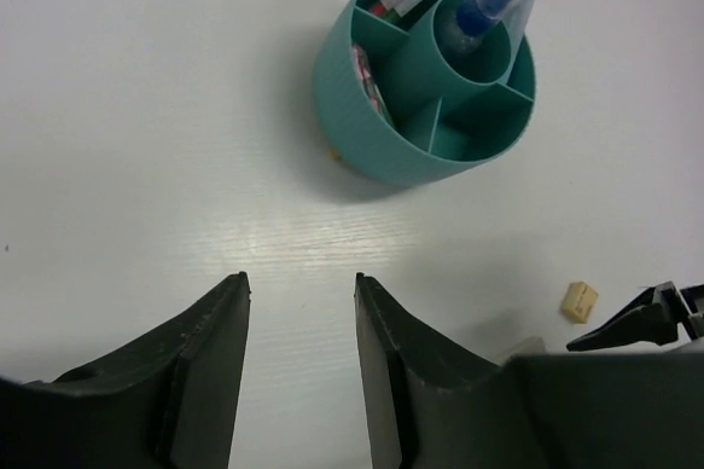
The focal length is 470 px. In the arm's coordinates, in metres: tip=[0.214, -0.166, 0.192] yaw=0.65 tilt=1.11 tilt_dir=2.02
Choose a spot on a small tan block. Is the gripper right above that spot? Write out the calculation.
Small tan block: at (581, 296)
Going straight down, the gripper lands at: (209, 308)
Gap right in the image ≈ 0.333 m
Gap up in the image ≈ 0.010 m
Image right, in the arm's axes = (cos(yaw), sin(yaw)) = (cos(0.65), sin(0.65)) = (0.796, 0.605)
Image up, in the arm's axes = (-sin(yaw), cos(yaw)) = (-0.605, 0.796)
Move = gap right * image right + gap up * image up = 0.333 * (0.796, 0.605) + 0.010 * (-0.605, 0.796) = (0.259, 0.209) m
Goal = tip + move = (0.214, -0.166) + (0.259, 0.209) = (0.473, 0.043) m
Length of the move = sqrt(0.259^2 + 0.209^2) = 0.333 m
Lined up (within 0.02 m)? 0.333 >= 0.02, so no
